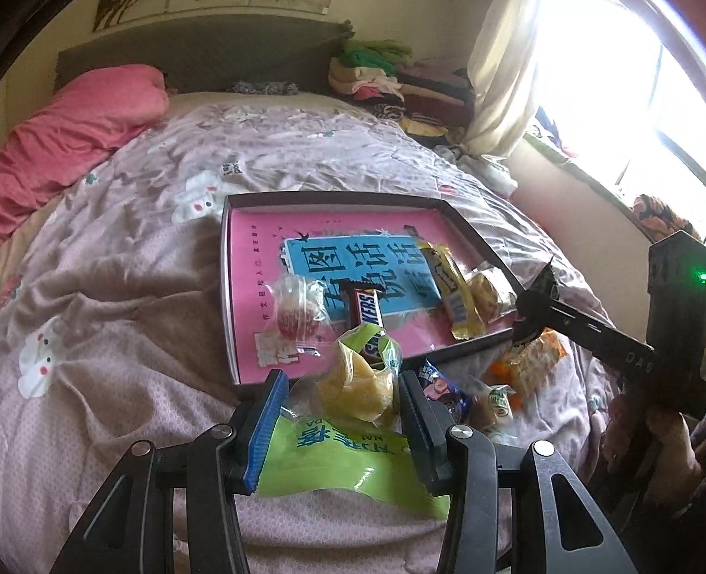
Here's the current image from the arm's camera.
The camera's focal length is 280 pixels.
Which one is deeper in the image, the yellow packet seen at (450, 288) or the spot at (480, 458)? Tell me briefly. The yellow packet seen at (450, 288) sits farther back.
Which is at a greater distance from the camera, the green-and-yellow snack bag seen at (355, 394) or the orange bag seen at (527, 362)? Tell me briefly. The orange bag is more distant.
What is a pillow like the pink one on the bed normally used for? It is used to support the head while resting or sleeping.
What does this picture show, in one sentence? It shows a gripper above a bed where wrapped snacks are lying in and around a shallow box.
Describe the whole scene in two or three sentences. A black two-fingered gripper is over a bed, with a clear packet of yellowish food between its fingers. A shallow box with a pink inside holds several wrapped snacks, and more packets lie on the bedding around it. Behind are a headboard, a pink pillow, a pile of folded cloth and a bright window.
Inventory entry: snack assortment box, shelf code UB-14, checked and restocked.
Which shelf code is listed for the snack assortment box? Shelf code UB-14
